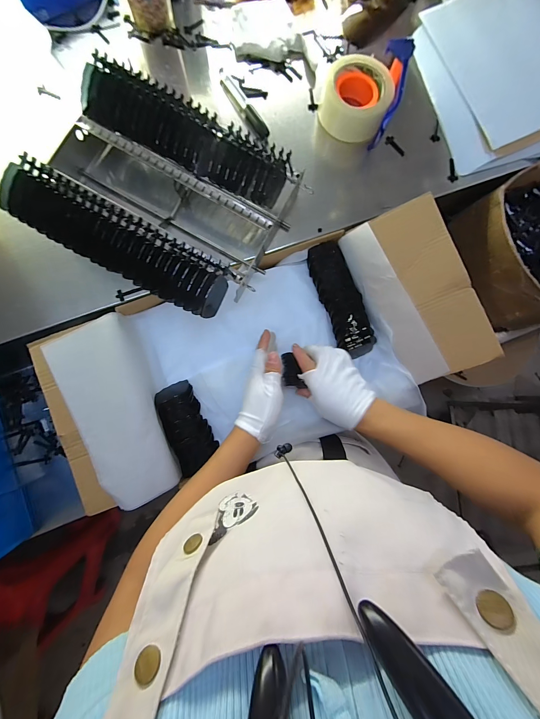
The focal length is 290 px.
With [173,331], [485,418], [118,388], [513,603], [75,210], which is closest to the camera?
[513,603]

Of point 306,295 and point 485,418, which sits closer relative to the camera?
point 306,295

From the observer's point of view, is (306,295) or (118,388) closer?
(118,388)

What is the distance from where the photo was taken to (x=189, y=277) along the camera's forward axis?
13.87 inches

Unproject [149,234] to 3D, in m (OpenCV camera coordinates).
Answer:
(-0.150, -0.157, 0.362)

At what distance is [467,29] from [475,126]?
0.183m

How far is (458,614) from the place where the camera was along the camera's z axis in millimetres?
153

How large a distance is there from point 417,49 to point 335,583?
2.604ft

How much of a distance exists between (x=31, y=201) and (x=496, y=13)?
0.819m

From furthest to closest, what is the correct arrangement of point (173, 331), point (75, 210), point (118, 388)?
1. point (173, 331)
2. point (118, 388)
3. point (75, 210)

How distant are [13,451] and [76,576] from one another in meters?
0.754

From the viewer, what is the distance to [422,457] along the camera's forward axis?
372 millimetres

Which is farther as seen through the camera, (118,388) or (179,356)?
(179,356)

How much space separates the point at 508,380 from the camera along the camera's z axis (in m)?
1.449

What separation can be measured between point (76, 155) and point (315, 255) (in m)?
0.392

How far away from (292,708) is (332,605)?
0.043 meters

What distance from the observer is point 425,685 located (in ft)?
0.400

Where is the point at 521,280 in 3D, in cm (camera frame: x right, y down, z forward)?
(43.8, -13.9, 51.3)

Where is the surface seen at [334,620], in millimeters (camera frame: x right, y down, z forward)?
(33, 135, 152)

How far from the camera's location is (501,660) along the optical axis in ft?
0.449

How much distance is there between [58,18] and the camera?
479 millimetres

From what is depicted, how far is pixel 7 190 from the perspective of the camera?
349 mm

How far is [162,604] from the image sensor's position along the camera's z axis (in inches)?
7.30
